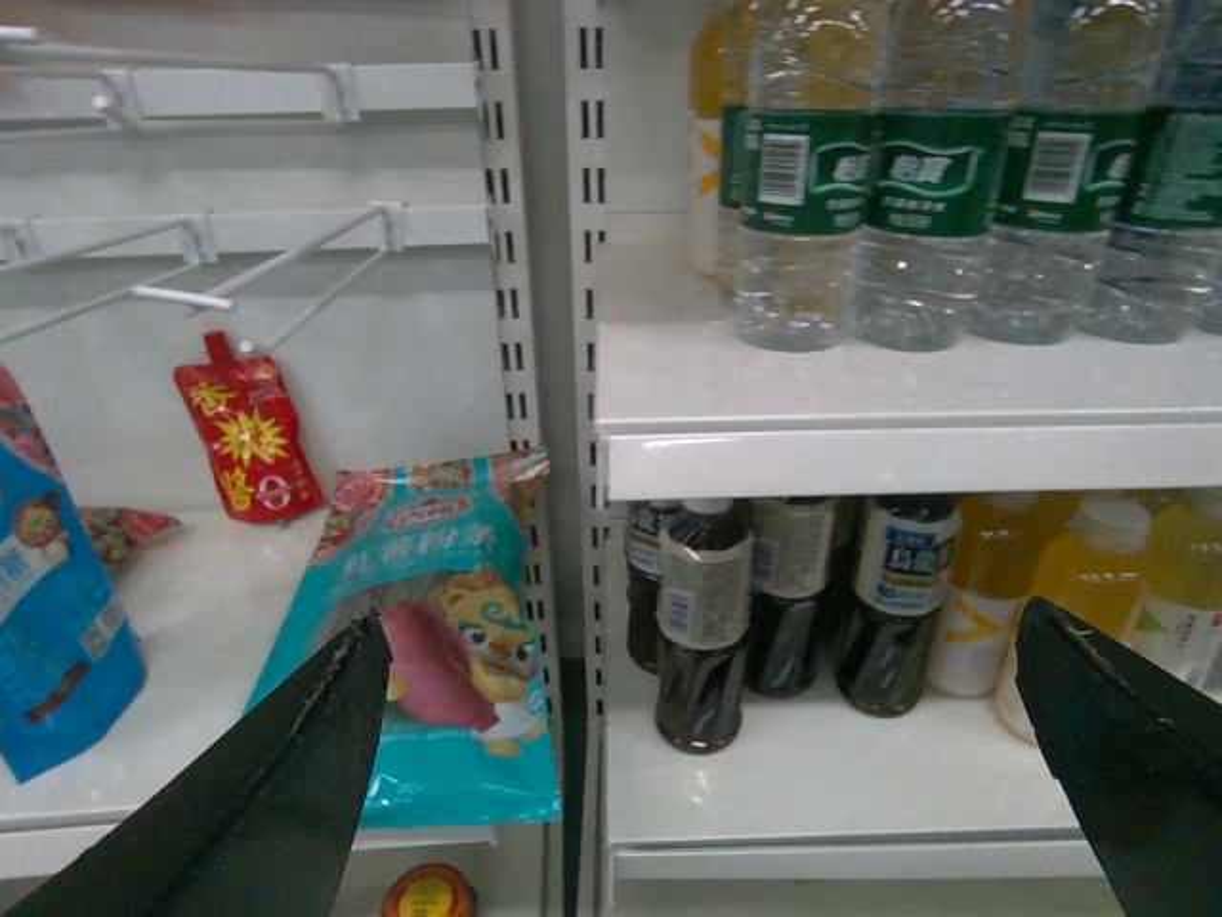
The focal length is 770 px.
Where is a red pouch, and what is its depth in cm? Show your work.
Location: (251, 430)
Edge pixels: (212, 333), (284, 522)
Apparent span = sqrt((284 - 212)**2 + (522 - 333)**2) = 202 px
True span ~ 17.9 cm
Distance from the camera = focal length * true span / apparent span = 770 * 17.9 / 202 = 68.2 cm
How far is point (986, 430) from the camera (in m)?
0.341
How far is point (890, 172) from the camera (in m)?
0.377
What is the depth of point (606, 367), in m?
0.401
